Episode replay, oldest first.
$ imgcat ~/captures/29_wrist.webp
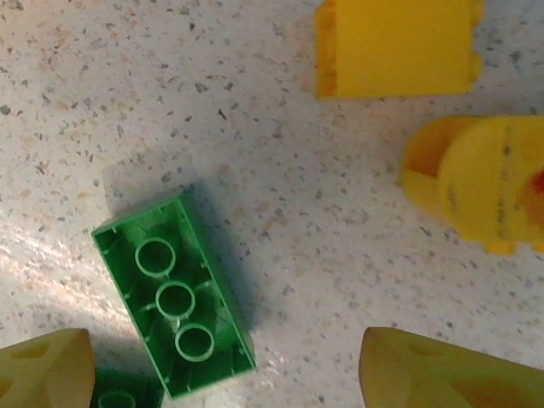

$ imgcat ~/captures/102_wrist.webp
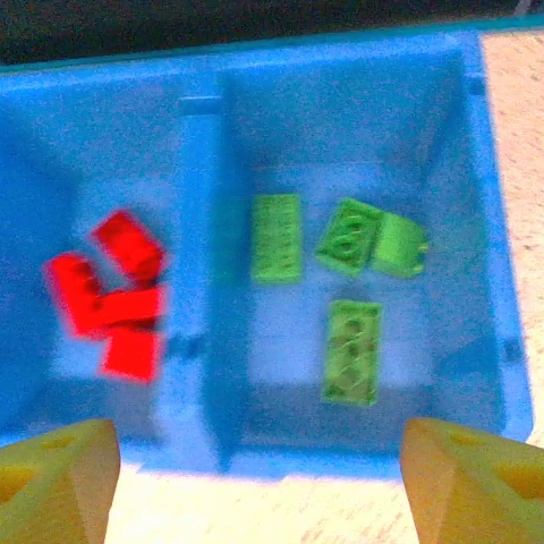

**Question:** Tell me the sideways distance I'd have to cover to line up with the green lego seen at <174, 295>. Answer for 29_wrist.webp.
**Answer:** 17 millimeters left

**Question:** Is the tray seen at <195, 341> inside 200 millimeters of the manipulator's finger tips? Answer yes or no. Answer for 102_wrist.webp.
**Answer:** Yes

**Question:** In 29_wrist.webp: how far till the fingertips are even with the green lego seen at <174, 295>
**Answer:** 56 millimeters

